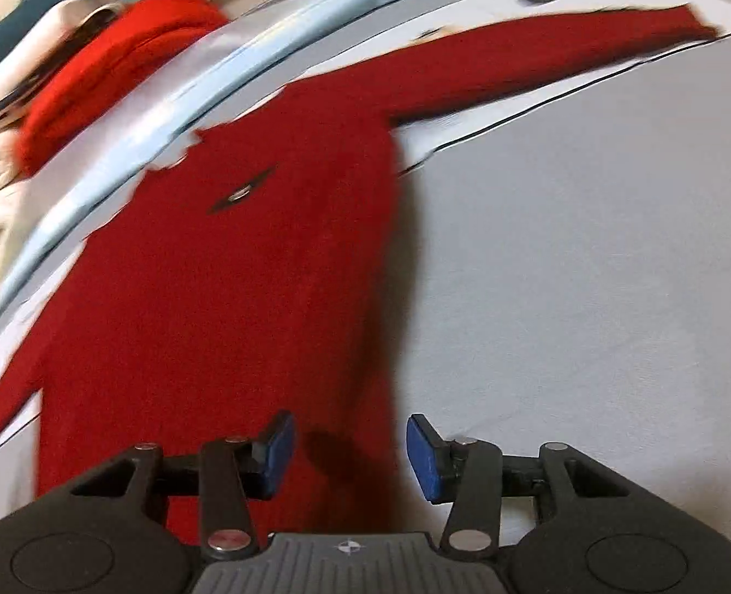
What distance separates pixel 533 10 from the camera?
0.38m

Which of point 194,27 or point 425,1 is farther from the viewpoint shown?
point 194,27

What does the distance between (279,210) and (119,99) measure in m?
0.66

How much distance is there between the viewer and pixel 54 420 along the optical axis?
337mm

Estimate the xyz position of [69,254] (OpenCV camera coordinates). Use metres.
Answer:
(-0.522, -0.085, 0.586)

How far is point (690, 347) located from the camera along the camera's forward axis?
0.15 metres

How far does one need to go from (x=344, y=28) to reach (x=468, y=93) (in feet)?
1.24

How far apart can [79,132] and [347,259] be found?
2.647 ft

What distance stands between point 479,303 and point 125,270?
0.39m

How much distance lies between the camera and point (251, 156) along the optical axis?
15.85 inches

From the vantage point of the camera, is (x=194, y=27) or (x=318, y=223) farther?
(x=194, y=27)

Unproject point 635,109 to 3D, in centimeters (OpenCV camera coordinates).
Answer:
(20.9, -14.9, 24.2)

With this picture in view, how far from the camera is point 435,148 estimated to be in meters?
0.30

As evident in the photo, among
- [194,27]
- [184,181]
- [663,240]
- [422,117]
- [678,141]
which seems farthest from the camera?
[194,27]

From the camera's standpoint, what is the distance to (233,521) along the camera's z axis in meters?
0.06

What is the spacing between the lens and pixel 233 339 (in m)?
0.27

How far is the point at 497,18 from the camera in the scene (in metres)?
0.40

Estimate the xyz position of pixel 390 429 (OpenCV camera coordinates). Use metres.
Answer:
(0.012, 0.061, 0.181)

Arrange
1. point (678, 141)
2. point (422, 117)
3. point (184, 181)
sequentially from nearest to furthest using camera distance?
1. point (678, 141)
2. point (422, 117)
3. point (184, 181)

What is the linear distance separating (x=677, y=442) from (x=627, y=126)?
0.728 ft

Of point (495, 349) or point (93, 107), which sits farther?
point (93, 107)

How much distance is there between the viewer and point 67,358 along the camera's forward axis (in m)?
0.39

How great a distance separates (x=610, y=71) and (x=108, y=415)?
0.53 m
